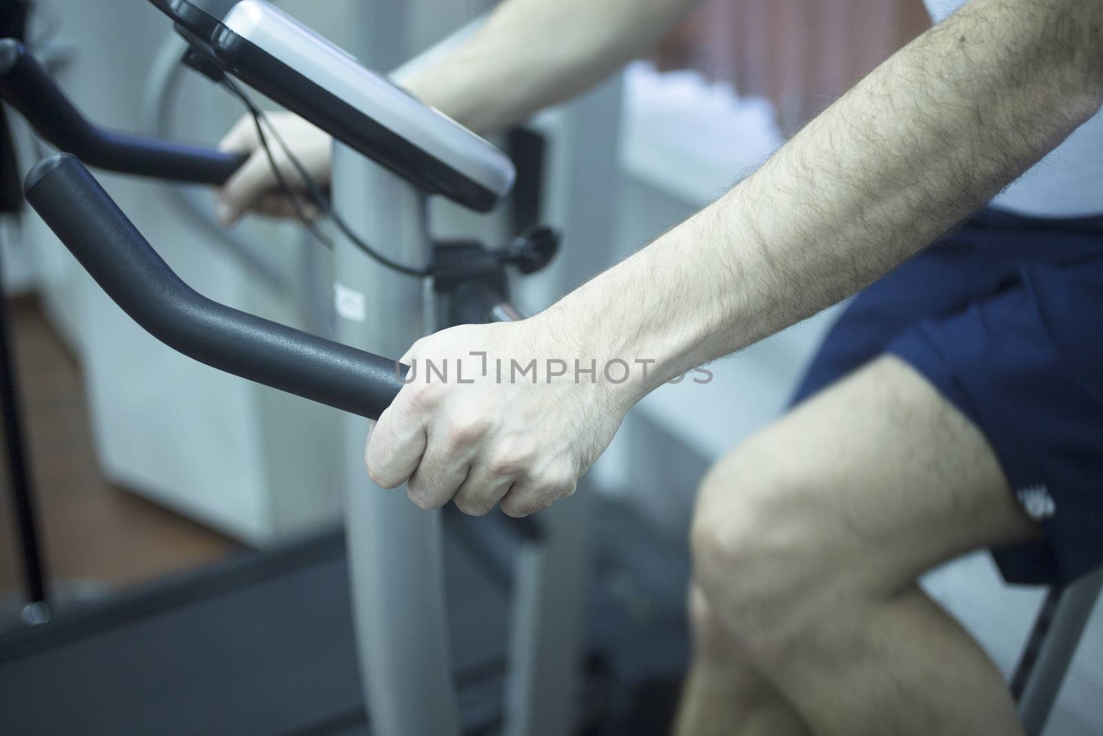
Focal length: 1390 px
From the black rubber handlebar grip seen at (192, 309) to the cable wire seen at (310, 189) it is 233 millimeters.
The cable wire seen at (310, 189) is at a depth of 859 millimeters.
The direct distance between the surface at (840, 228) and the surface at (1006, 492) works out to 234 millimeters.
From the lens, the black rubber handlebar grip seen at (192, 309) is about 643 millimeters away.
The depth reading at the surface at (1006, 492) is 812 millimeters.
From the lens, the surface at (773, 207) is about 676 millimeters away.
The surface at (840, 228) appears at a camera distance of 674 millimeters.
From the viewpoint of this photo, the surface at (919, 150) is 663 millimeters away.
